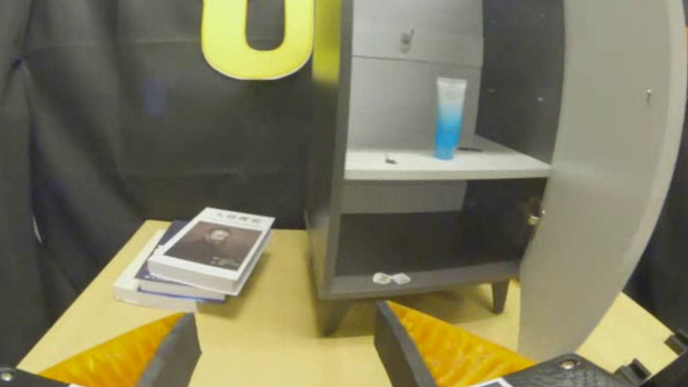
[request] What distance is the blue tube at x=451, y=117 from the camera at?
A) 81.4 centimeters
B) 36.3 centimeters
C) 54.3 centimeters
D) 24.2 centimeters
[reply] C
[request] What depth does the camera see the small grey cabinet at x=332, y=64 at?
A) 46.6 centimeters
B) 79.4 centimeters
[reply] A
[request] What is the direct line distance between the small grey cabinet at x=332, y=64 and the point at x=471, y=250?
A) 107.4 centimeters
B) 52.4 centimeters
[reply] B
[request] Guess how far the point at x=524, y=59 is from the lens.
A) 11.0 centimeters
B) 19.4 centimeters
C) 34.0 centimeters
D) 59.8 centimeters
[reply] D
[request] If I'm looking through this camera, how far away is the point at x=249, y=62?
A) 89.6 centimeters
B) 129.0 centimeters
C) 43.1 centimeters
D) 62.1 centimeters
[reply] A
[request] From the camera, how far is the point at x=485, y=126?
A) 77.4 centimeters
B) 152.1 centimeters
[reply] A
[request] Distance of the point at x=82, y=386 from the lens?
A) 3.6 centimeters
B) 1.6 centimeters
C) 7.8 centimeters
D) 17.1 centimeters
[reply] C
